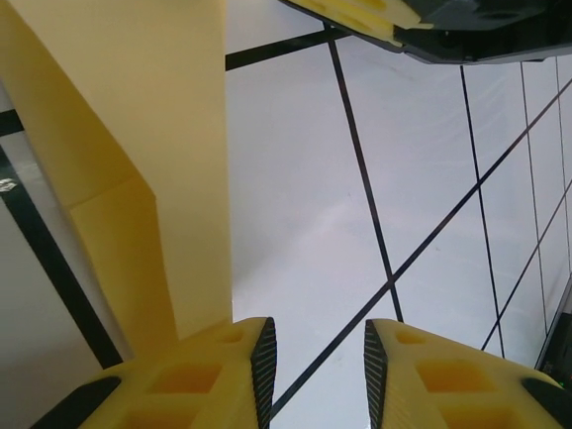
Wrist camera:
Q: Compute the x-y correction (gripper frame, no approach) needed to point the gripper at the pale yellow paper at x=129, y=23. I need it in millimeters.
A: left: 42 millimeters, up: 68 millimeters
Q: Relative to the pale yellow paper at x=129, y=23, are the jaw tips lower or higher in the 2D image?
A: lower
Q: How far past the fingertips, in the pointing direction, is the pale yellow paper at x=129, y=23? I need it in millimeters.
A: 24 millimeters
